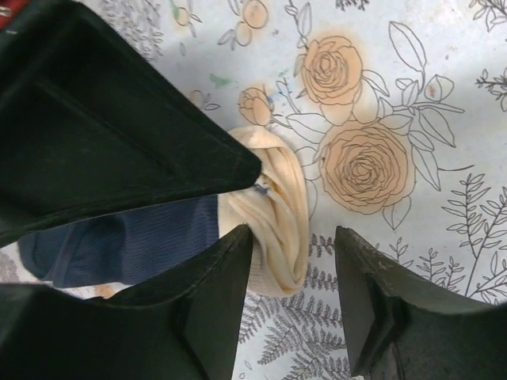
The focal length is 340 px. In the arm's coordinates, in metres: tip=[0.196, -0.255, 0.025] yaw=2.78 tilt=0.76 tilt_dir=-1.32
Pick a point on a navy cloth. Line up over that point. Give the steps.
Navy cloth: at (120, 247)
Going straight down, the gripper lands at: (299, 230)
Gap right in the picture ≈ -0.103 m
Gap up in the picture ≈ -0.023 m
Picture right, in the arm's axes = (cos(yaw), sin(yaw)) = (cos(2.78), sin(2.78)) = (-0.935, 0.354)
Picture up, in the arm's axes = (-sin(yaw), cos(yaw)) = (-0.354, -0.935)
Move = gap right × picture right + gap up × picture up = -0.103 × (-0.935, 0.354) + (-0.023) × (-0.354, -0.935) = (0.104, -0.015) m
Target = tip + move = (0.196, -0.255) + (0.104, -0.015) = (0.300, -0.270) m
Distance to move = √(0.104² + (-0.015)²) = 0.105 m
Already lined up (within 0.02 m)? 0.105 ≥ 0.02, so no
